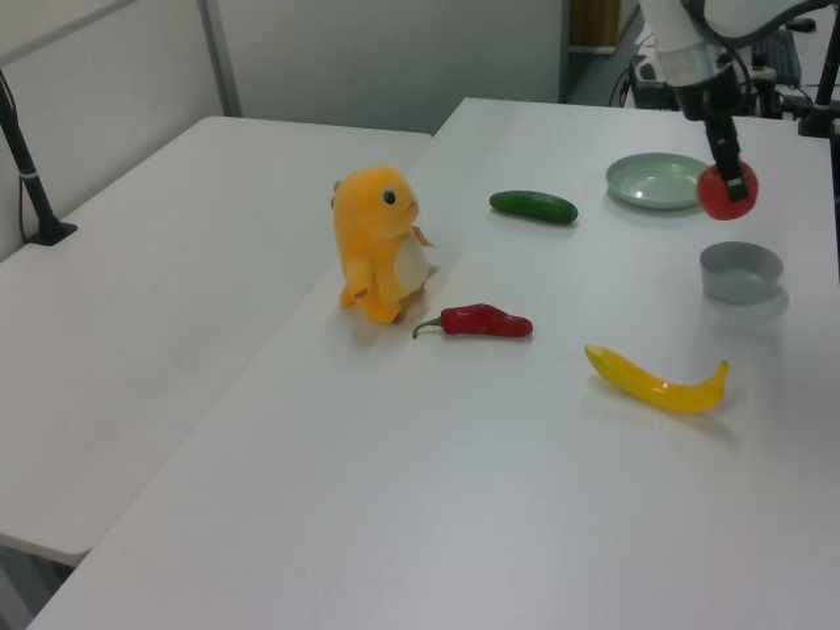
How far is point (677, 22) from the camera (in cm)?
96.0
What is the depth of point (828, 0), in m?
0.82
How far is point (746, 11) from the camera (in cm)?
83.8
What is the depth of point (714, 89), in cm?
100.2
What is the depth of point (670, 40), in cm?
97.9
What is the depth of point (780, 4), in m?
0.83
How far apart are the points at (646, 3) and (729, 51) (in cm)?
12.2
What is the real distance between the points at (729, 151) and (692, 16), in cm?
20.0
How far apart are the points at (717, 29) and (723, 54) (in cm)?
13.1
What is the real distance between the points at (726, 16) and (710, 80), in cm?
16.2
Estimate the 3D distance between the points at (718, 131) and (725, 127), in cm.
0.9
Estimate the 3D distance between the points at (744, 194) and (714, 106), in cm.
13.0
